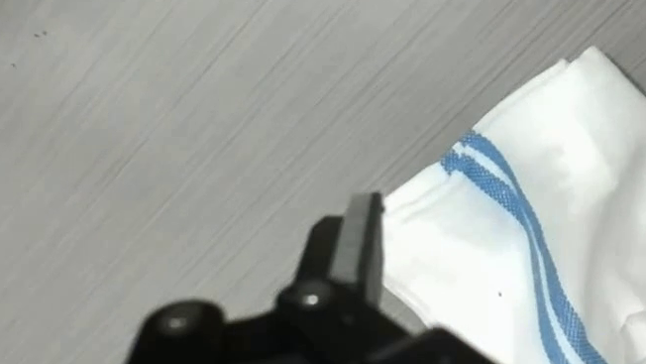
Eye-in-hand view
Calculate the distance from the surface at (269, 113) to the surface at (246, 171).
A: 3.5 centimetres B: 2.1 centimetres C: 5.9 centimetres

A

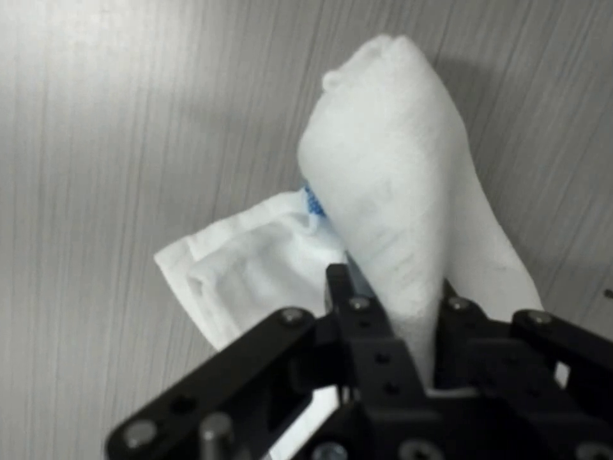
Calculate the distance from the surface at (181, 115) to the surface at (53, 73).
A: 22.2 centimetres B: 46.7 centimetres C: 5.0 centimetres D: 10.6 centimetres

C

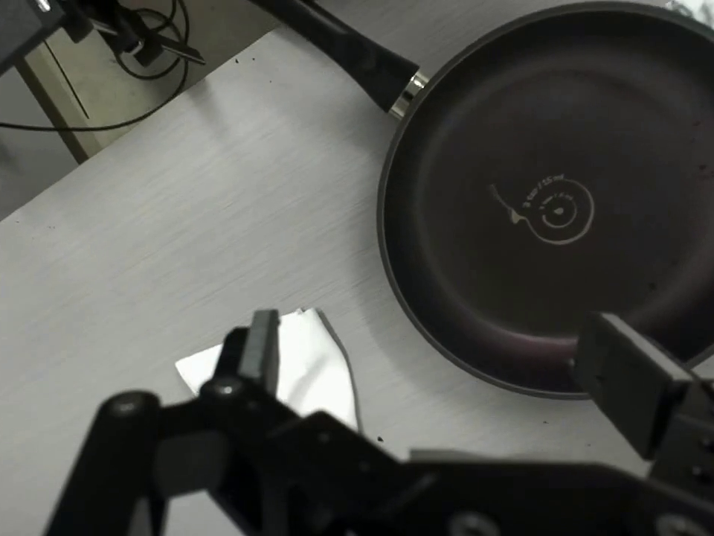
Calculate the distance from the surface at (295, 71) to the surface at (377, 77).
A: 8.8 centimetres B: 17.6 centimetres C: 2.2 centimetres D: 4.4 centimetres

A

